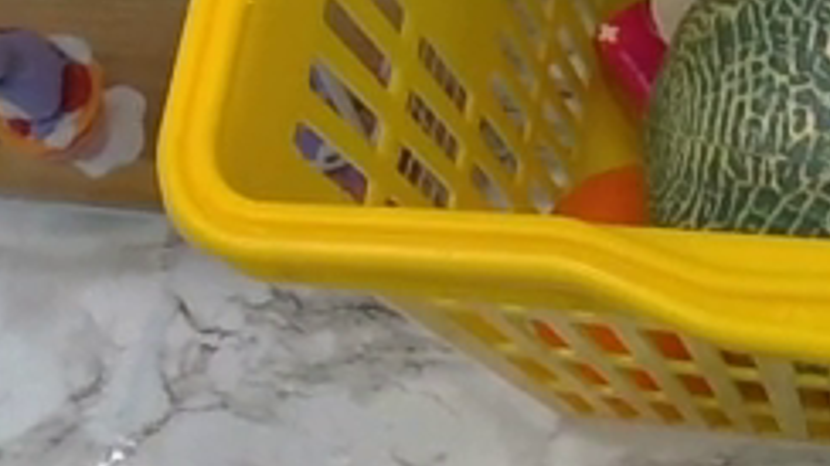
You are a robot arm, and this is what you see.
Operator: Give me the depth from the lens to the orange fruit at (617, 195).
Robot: 40.3 cm
